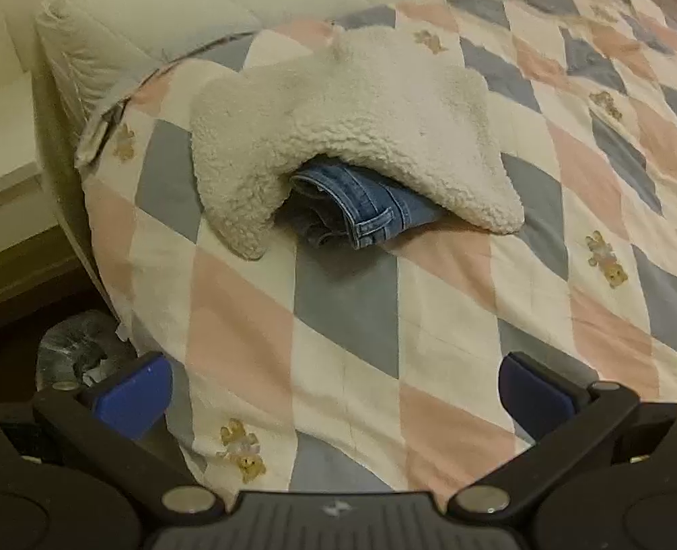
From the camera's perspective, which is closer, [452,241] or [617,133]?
[452,241]

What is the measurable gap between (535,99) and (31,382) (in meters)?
1.304

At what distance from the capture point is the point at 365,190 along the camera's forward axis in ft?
1.636

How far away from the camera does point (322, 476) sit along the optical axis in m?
0.473

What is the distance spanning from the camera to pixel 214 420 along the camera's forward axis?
519 millimetres

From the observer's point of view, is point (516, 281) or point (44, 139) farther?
point (44, 139)

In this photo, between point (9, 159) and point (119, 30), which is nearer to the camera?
point (9, 159)

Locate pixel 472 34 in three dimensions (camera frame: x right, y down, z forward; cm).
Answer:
(25.1, -44.4, 83.6)

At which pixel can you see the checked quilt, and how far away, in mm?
(583, 223), 631 mm

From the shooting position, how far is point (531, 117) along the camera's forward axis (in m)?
0.707

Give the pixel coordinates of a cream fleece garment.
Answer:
(347, 122)

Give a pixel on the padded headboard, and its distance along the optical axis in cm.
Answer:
(226, 1), 78.1 cm

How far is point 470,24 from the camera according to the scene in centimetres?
86.1

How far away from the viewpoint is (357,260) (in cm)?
58.1

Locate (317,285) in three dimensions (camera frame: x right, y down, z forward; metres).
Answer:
(-0.024, 0.012, 0.572)

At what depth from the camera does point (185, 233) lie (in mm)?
588

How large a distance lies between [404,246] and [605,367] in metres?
0.287

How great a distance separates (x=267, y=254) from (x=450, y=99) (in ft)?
1.154

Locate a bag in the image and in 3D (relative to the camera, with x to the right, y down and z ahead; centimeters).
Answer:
(78, 344), at (-61.6, 17.4, 107.4)

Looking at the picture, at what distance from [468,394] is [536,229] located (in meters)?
0.246

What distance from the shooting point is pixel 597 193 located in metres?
0.660
